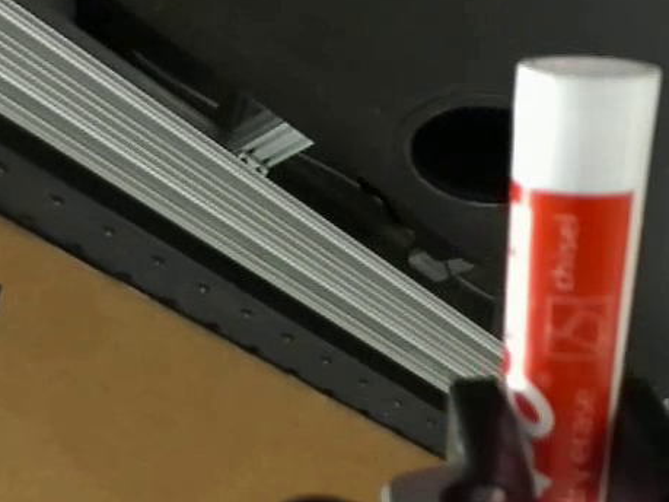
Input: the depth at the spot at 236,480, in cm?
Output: 49.3 cm
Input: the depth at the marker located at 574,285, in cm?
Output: 14.1 cm
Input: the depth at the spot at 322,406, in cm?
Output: 55.2 cm
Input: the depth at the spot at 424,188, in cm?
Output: 54.5 cm
